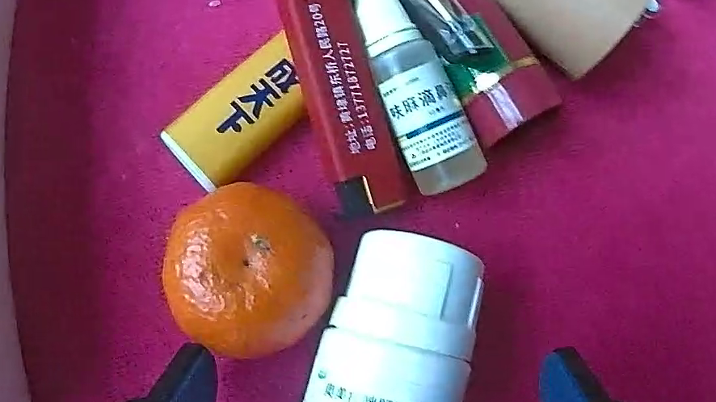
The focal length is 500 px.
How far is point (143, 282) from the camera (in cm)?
12.4
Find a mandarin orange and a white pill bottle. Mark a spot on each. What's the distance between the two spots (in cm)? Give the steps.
Mandarin orange: at (246, 270), depth ≈ 10.4 cm
White pill bottle: at (390, 379), depth ≈ 9.8 cm
Gap across the image ≈ 3.7 cm
Depth gap = 10.4 − 9.8 = 0.6 cm
Distance = √(gap across the image² + depth gap²) = √(3.7² + 0.6²) = 3.7 cm
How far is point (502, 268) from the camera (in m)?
0.143
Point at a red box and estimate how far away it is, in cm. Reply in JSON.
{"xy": [335, 64], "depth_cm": 12.3}
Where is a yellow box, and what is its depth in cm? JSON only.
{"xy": [237, 113], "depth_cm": 12.7}
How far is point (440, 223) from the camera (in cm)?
14.2
